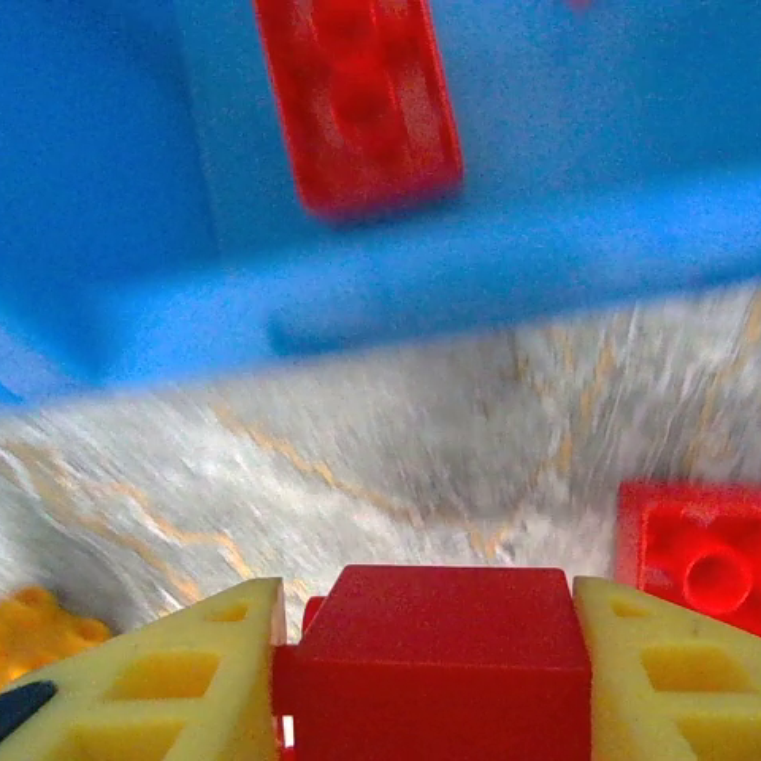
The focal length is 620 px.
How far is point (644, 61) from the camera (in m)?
0.131
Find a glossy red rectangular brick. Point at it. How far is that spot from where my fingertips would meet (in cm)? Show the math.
Where the fingertips would meet: pixel (429, 615), depth ≈ 9.3 cm
Glossy red rectangular brick: pixel (354, 64), depth ≈ 12.4 cm
Ahead = object depth − fingertip depth = 12.4 − 9.3 = 3.1 cm
Right of the fingertips ≈ -1.5 cm
Down from the fingertips ≈ -9.9 cm
Straight-line distance = √(ahead² + right² + down²) = √(3.1² + (-1.5)² + (-9.9)²) = 10.5 cm
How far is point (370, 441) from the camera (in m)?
0.146
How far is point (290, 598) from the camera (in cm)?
15.0
